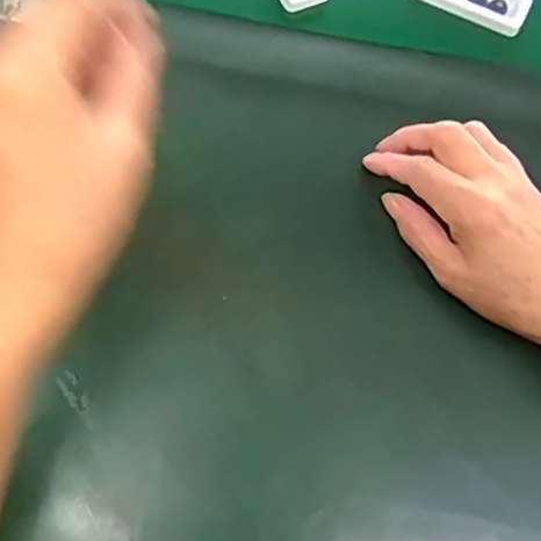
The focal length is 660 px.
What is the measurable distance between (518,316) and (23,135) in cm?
28.2

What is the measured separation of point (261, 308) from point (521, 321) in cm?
17.0

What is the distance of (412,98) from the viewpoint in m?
0.46

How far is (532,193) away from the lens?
1.288ft

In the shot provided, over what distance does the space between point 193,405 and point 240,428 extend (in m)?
0.04

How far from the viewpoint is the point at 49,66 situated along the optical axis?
0.733 feet

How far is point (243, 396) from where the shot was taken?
47.8cm

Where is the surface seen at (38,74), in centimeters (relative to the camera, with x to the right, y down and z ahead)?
(-8.1, -6.8, 21.7)

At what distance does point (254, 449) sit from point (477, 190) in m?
0.23

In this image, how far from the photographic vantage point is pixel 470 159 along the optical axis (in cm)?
39.0

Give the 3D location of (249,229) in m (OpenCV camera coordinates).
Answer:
(-0.016, -0.030, 0.472)

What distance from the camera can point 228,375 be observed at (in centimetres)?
48.0

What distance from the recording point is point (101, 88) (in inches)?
9.98

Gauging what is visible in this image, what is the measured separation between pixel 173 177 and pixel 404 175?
0.16 m

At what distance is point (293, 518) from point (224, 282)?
0.544ft

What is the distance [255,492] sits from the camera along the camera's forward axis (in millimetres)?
464

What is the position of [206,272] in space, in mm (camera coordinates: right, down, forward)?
(-48, 1, 478)

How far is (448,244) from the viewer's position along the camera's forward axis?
0.39m
